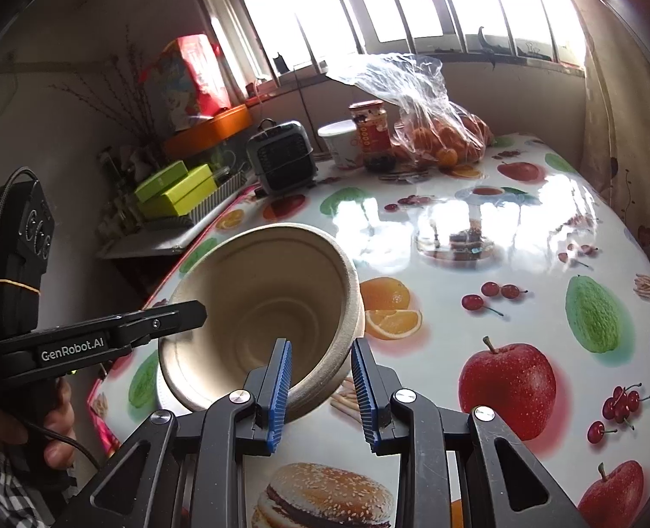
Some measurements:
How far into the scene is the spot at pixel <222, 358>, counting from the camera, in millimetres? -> 170 mm
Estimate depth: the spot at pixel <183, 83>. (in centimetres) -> 57 cm
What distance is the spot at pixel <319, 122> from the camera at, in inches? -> 29 in
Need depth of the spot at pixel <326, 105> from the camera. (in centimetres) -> 68 cm
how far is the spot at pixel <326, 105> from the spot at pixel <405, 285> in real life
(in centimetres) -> 66 cm
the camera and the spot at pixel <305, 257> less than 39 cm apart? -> Yes
